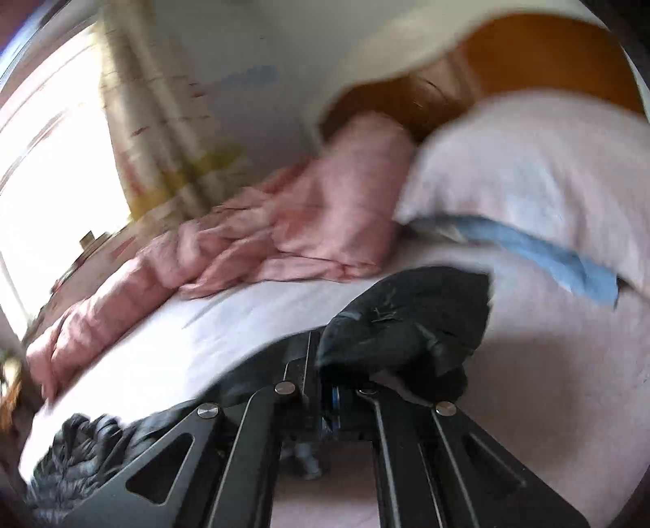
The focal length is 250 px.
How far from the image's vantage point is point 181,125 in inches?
30.12

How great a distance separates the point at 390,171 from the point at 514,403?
1.178 feet

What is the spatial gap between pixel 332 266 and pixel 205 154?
0.835 m

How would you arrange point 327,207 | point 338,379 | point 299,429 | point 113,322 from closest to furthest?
point 299,429 → point 338,379 → point 327,207 → point 113,322

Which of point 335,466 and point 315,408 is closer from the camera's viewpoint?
point 315,408

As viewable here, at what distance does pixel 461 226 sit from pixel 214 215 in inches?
26.40

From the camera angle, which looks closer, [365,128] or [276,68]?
[365,128]

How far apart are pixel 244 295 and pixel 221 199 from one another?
650mm

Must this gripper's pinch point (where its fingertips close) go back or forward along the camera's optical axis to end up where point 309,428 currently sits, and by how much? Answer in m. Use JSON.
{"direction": "back", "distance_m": 0.059}

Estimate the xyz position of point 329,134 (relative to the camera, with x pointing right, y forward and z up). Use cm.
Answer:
(2.2, 104.8, 65.9)

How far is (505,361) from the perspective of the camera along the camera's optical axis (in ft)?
0.471

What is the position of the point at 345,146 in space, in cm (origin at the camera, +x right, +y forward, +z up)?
(4.2, 44.5, 25.1)

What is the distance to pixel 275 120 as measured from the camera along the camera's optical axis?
107.6 centimetres

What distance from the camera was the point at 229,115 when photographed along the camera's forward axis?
3.201 ft

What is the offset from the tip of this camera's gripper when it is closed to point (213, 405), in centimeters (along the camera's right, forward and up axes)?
(-3.7, -6.2, -0.6)

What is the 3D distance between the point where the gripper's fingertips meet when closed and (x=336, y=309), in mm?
190

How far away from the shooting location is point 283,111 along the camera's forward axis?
3.540ft

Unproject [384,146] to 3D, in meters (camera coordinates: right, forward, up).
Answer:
(0.106, 0.397, 0.229)

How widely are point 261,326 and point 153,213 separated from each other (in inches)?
33.14

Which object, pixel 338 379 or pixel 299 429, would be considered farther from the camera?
pixel 338 379

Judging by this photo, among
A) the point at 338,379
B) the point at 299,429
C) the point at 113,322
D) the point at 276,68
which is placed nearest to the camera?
the point at 299,429

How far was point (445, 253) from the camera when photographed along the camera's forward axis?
299 millimetres

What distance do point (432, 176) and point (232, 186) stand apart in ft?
3.045

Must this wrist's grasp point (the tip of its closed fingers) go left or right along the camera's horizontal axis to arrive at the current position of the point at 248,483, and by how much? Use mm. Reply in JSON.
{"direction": "left", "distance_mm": 18}

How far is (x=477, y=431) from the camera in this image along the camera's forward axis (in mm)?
52

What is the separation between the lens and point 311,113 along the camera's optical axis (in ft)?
3.494

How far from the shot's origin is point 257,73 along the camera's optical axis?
0.958m
